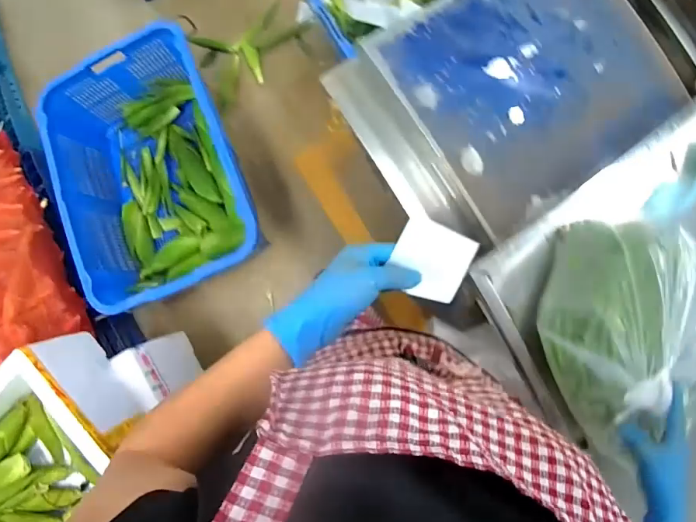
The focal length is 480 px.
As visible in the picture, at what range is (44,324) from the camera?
1013 millimetres

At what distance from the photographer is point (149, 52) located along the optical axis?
44.55 inches

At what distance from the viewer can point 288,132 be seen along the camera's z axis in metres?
1.47

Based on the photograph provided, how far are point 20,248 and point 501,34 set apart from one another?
4.047 ft

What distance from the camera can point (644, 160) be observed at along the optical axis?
23.91 inches

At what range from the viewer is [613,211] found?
622mm

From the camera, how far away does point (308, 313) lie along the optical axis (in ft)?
1.26

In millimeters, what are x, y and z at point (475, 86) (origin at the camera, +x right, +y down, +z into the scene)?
(239, -318, 818)

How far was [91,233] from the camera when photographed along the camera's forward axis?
1.18 metres

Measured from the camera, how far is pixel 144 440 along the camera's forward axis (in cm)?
34.1

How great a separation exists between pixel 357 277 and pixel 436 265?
8.3 centimetres

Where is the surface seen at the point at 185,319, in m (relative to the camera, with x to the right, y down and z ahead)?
(-0.517, 0.188, 1.460)

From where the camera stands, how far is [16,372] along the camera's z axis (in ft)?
2.07

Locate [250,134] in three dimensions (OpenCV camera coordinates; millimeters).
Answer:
(-308, -401, 1460)

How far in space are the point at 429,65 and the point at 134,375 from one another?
0.82 meters

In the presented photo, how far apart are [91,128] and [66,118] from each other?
0.433 ft
